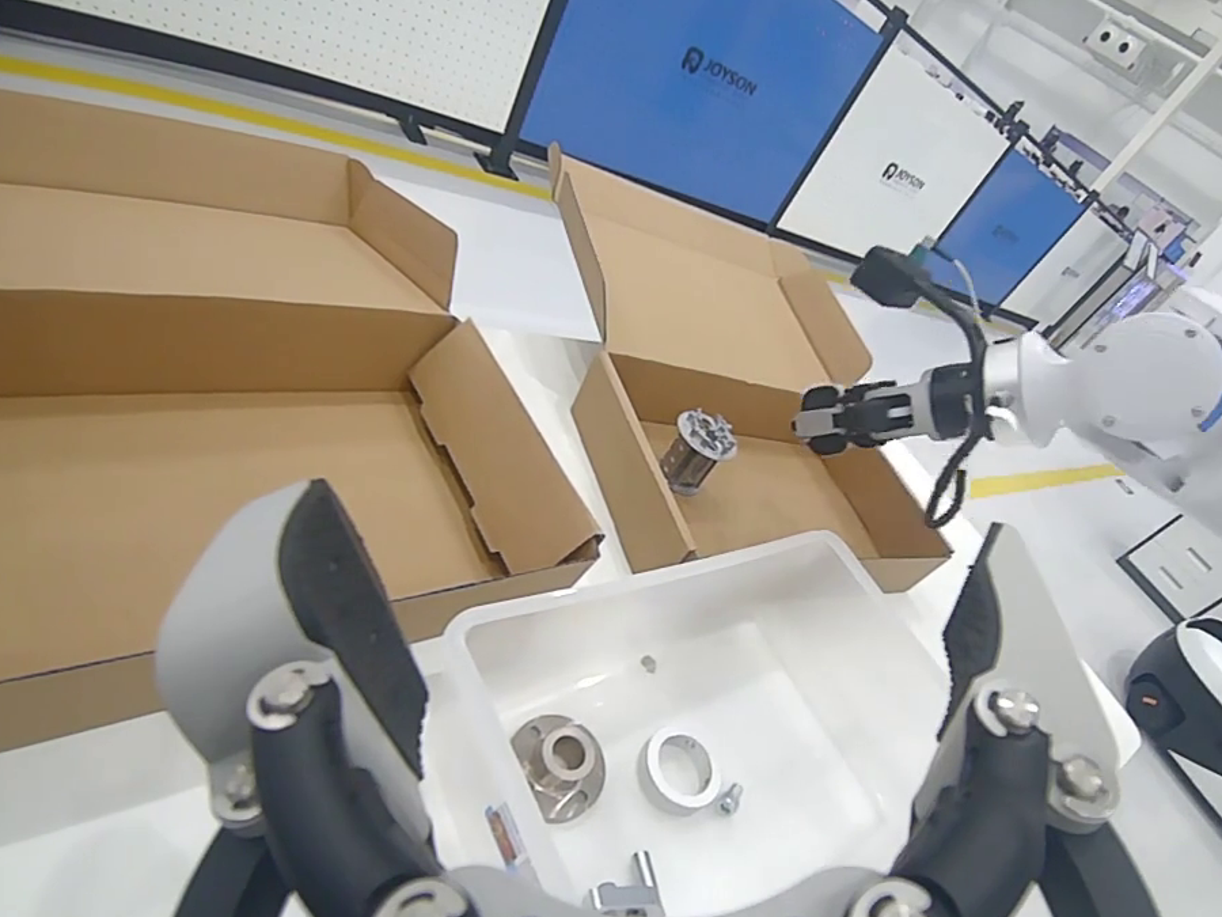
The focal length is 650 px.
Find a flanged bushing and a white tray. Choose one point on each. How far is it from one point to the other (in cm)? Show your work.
Flanged bushing: at (557, 758), depth ≈ 35.7 cm
White tray: at (729, 579), depth ≈ 41.7 cm
Offset in the image plane ≈ 13.8 cm
Depth offset = 41.7 - 35.7 = 6.0 cm
Straight-line distance = sqrt(offset in the image plane^2 + depth offset^2) = sqrt(13.8^2 + 6.0^2) = 15.0 cm
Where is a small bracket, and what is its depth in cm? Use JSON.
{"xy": [629, 887], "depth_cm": 32.1}
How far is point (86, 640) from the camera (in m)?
0.291
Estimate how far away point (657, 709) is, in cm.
42.2
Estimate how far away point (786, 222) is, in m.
2.370
